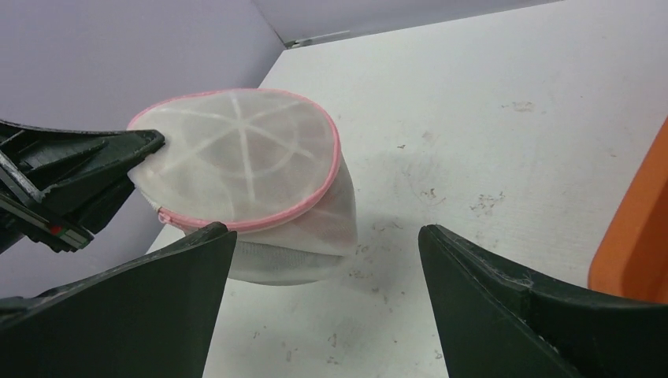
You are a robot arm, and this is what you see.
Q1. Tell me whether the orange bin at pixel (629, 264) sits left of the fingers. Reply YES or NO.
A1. NO.

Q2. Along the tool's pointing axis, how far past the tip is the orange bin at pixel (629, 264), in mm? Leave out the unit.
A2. 13

